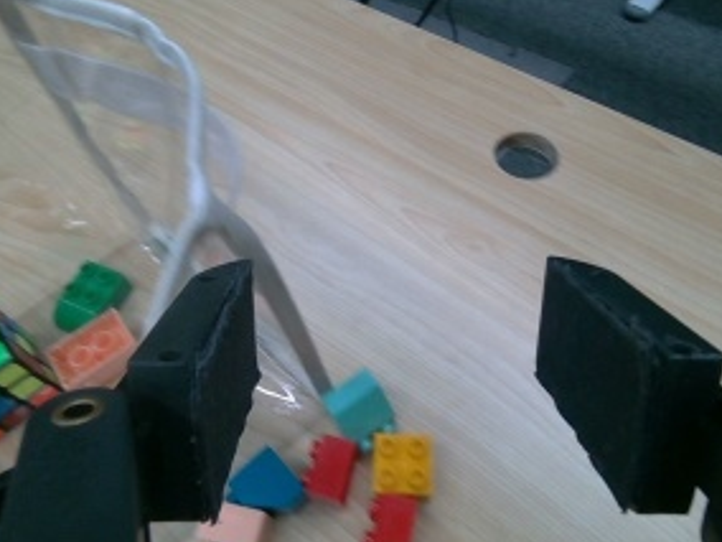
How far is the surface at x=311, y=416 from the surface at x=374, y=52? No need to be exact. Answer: approximately 13 in
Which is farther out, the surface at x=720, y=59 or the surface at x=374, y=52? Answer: the surface at x=720, y=59
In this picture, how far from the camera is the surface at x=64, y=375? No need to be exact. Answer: approximately 13 in
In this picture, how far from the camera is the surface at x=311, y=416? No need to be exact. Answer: approximately 13 in
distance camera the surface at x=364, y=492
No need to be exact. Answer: approximately 12 in
